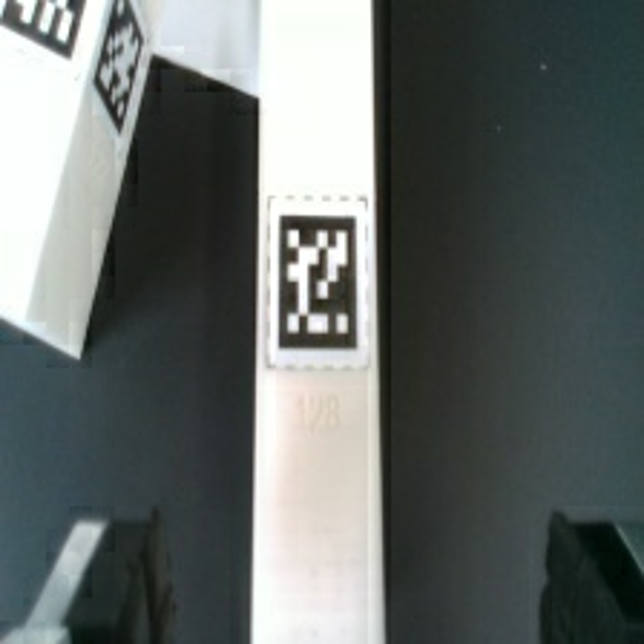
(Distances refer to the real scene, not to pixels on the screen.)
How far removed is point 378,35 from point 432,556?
9.9 cm

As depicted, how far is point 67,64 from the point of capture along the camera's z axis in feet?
0.387

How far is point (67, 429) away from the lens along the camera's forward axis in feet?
0.441

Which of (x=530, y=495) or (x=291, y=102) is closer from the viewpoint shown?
(x=291, y=102)

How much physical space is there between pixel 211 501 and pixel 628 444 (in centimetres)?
13.1

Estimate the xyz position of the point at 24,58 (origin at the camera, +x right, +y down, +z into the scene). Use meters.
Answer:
(-0.078, -0.037, 0.117)

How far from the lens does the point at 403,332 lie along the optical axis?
0.145 metres

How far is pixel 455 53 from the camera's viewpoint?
0.159 metres

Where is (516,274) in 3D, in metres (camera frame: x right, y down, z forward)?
(0.062, -0.008, 0.150)

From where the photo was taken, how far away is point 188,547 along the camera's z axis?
0.132m

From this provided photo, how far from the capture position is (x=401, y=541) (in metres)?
0.136

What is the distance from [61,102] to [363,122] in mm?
78

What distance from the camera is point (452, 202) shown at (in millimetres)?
152

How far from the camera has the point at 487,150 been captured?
155 mm

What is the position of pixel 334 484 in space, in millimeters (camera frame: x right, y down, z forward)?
(2, 22, 107)

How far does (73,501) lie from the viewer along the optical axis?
132 mm

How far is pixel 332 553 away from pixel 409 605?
4.1 centimetres

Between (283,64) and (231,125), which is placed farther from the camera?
(231,125)

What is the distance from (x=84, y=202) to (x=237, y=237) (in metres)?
0.043

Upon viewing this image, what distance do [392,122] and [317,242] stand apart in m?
0.053

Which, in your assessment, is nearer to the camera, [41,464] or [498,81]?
[41,464]
